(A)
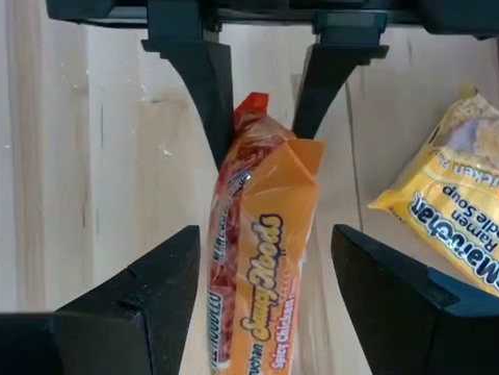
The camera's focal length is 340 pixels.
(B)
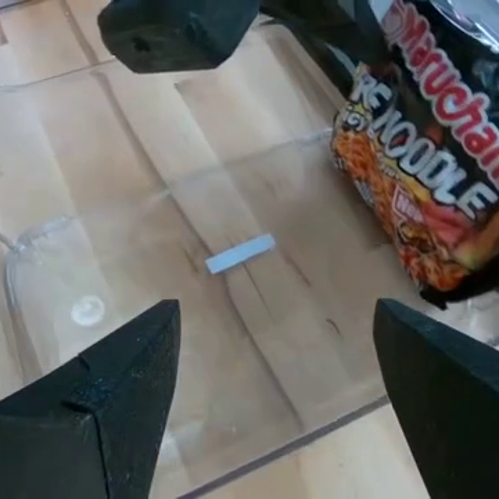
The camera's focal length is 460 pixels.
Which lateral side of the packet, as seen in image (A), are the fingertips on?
left
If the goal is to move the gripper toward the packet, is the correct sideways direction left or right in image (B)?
right
